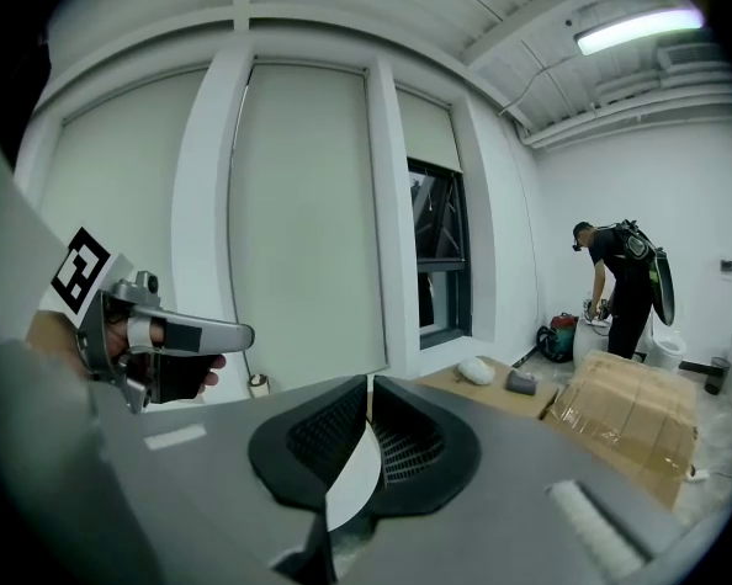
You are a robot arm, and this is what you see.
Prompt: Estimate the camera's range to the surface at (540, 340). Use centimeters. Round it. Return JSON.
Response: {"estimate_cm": 166}

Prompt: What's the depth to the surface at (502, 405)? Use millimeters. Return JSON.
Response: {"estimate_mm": 552}

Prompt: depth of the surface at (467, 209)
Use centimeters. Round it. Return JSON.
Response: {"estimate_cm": 134}

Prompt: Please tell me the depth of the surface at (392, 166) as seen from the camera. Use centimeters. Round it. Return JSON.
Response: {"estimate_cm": 85}

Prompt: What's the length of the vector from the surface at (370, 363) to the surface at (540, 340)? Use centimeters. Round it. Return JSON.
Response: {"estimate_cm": 213}

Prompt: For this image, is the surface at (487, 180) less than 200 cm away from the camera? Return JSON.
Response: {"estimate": true}

